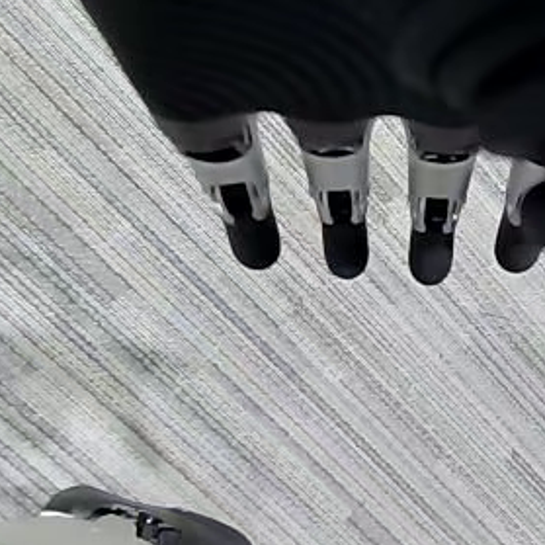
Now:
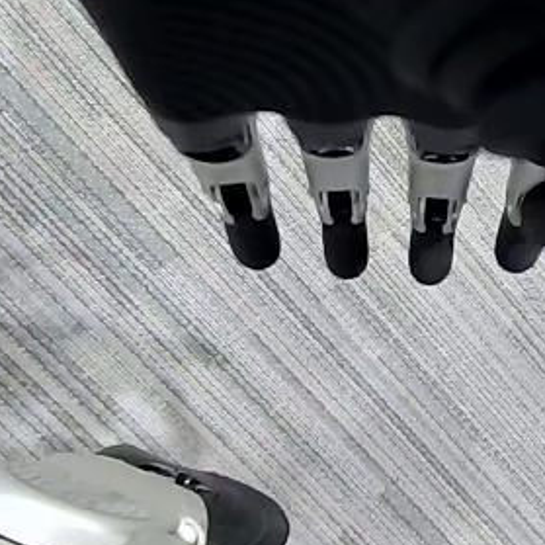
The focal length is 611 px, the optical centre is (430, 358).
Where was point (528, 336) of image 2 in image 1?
[486, 352]
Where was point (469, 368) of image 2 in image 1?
[430, 386]
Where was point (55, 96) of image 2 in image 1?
out of view
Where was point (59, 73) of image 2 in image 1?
out of view
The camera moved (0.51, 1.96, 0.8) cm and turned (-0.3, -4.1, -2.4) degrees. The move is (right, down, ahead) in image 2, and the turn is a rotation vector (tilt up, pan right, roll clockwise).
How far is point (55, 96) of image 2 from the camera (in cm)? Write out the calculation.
Match in image 1: out of view, so can't triangulate
Estimated depth ~ 56.8 cm
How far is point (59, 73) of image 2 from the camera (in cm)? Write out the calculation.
Match in image 1: out of view, so can't triangulate
Estimated depth ~ 57.1 cm
